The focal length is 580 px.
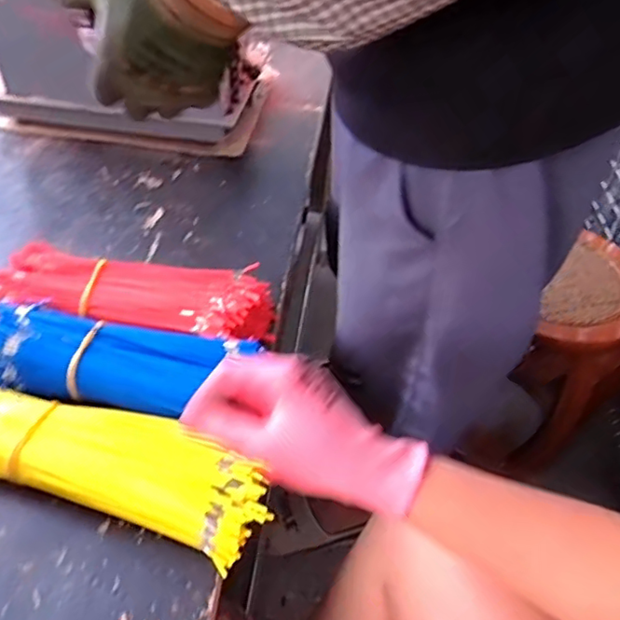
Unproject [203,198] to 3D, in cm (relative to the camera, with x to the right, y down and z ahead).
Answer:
(-13.0, -13.6, 71.6)

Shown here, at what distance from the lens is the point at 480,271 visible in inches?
18.39

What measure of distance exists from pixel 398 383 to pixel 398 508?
0.244m

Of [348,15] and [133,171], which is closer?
[348,15]

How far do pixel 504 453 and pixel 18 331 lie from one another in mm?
876

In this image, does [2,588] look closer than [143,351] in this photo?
Yes

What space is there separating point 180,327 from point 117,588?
21.4cm

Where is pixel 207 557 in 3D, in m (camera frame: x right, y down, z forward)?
(-0.072, 0.174, 0.403)

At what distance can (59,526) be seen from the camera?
0.418 m

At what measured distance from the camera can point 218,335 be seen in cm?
50.6

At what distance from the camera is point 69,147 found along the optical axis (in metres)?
0.784

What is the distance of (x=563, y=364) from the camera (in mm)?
867

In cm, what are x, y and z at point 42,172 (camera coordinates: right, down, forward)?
(-33.5, -17.2, 73.5)

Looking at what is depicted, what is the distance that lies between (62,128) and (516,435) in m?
0.900

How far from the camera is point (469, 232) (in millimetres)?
439

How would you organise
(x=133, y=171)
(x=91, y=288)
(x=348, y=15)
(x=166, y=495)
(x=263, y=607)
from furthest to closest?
(x=263, y=607) → (x=133, y=171) → (x=91, y=288) → (x=166, y=495) → (x=348, y=15)

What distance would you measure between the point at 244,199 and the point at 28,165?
28.0 centimetres

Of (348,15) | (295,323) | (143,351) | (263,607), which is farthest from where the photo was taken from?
(295,323)

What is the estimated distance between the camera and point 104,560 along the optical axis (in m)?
0.403

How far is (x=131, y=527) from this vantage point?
41.9cm

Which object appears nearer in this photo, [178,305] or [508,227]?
[508,227]

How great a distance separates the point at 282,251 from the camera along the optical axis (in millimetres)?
655

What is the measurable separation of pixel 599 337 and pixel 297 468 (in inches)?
31.79
